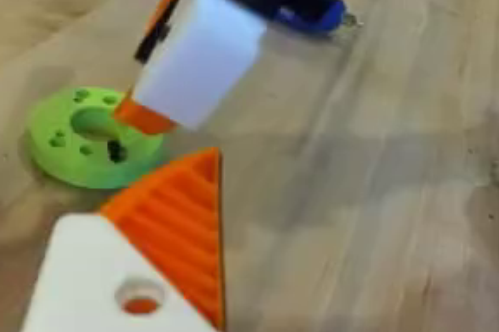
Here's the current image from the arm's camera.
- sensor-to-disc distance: 16.9in
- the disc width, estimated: 3.4in
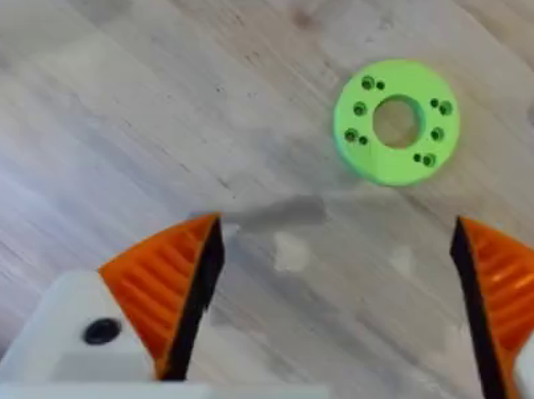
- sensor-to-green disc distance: 13.8in
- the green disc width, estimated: 3.4in
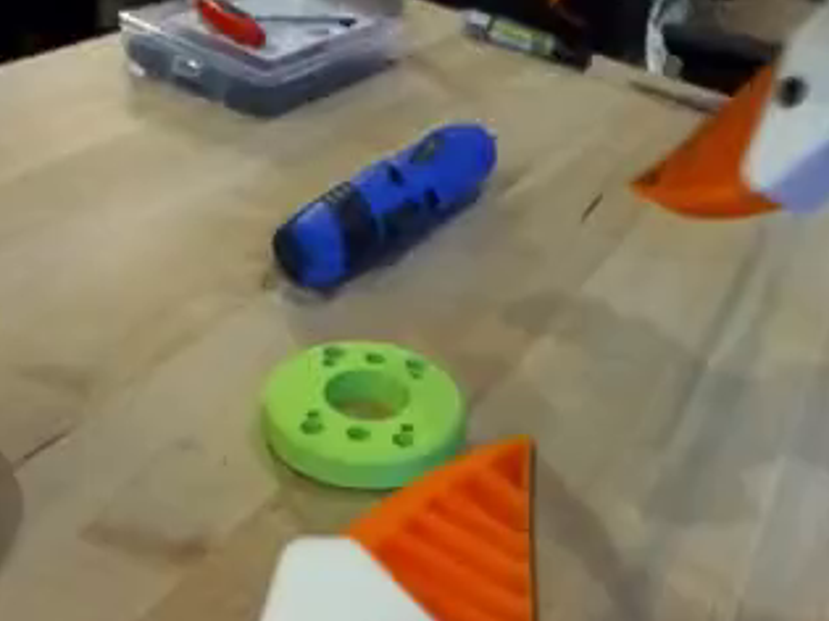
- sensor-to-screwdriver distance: 21.4in
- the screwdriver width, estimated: 1.9in
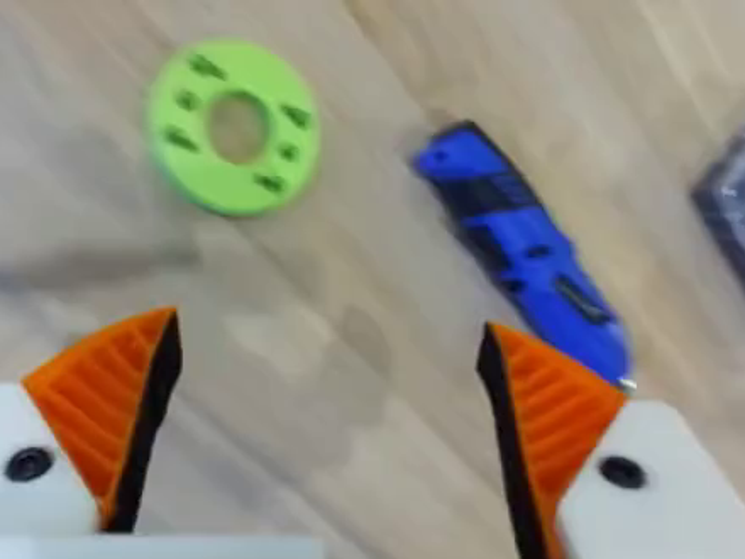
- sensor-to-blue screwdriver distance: 14.9in
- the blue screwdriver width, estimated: 2.0in
